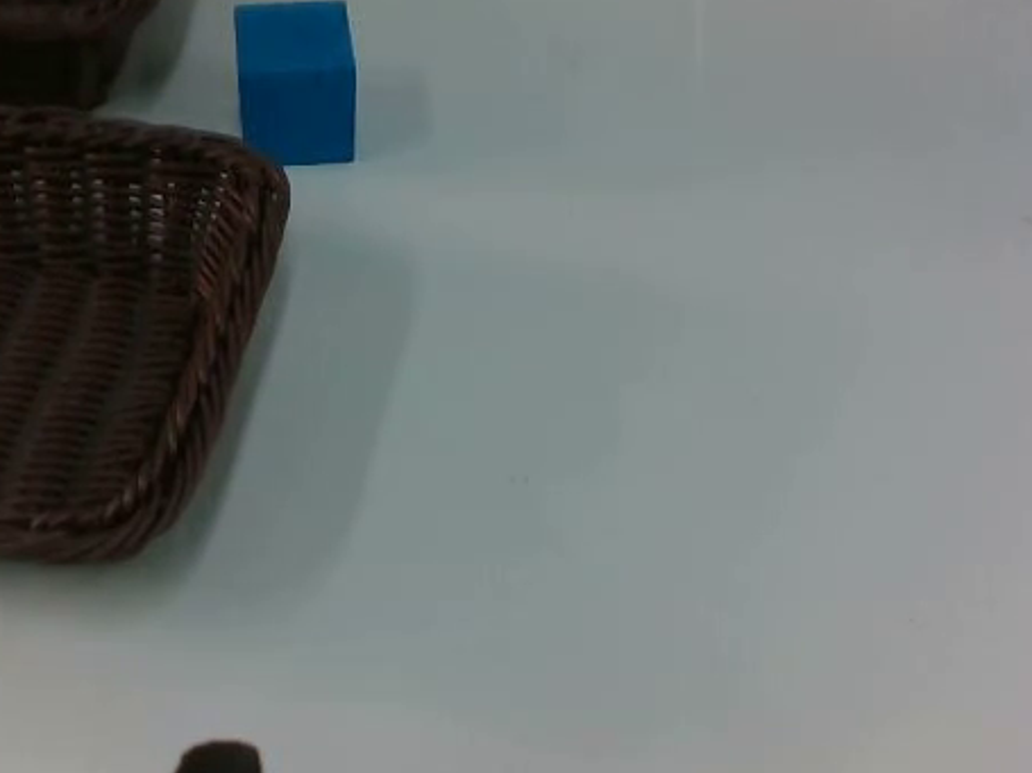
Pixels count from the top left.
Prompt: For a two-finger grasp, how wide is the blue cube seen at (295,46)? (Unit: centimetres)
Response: About 4.8 cm

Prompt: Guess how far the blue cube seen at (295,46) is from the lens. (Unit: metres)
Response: About 0.576 m

